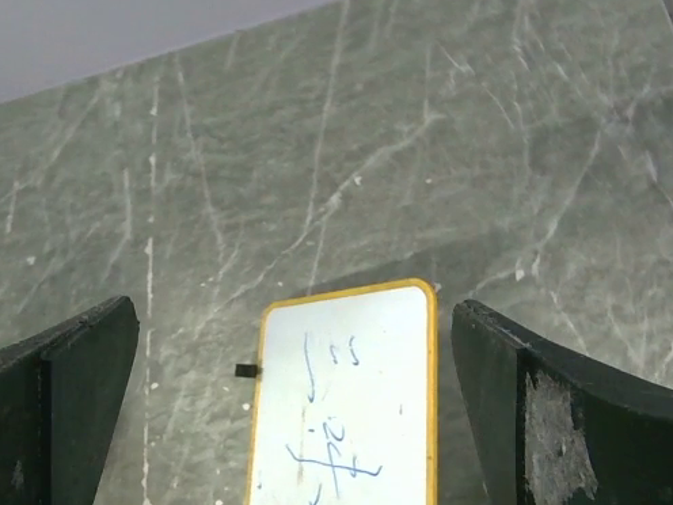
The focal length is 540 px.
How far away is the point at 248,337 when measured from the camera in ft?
1.855

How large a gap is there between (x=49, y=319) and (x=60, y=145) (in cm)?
24.8

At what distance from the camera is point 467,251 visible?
0.534 m

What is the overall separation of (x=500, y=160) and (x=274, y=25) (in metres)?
0.347

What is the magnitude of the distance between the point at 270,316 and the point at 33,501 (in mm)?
437

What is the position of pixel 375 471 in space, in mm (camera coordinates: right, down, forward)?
(28, 158, 388)

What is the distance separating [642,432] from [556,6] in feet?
2.088

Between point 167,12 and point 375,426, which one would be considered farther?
point 167,12

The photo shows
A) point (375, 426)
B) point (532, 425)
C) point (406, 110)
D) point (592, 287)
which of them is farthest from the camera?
point (406, 110)

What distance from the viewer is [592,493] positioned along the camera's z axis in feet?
0.254

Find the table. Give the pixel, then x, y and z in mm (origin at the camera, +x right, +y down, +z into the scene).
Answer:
[196,249], at (-164, -4, 615)

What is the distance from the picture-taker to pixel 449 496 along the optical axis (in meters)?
0.466

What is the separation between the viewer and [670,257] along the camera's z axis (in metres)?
0.486

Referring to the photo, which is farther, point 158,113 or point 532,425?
point 158,113

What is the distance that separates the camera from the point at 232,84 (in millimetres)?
674

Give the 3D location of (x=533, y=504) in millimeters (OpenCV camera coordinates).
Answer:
(35, 45, 97)

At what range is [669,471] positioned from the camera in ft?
0.200

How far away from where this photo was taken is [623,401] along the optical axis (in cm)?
7.7
